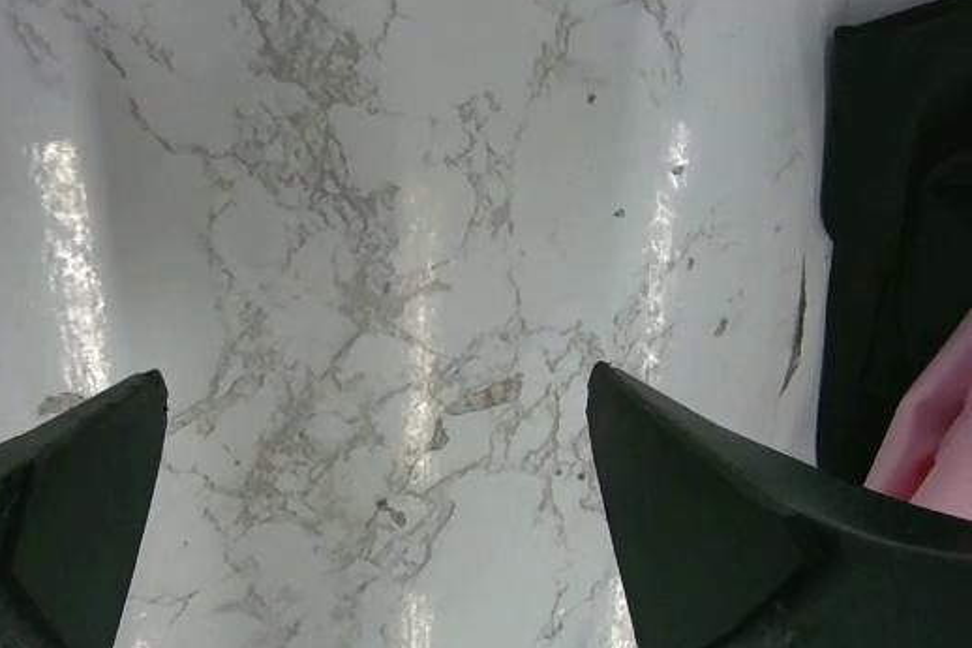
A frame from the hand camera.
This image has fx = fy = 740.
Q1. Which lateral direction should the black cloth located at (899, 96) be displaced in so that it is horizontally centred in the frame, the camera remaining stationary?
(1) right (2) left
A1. 2

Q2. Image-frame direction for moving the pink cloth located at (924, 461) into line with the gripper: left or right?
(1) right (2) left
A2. 2

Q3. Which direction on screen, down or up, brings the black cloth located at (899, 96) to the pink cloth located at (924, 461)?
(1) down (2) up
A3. 1

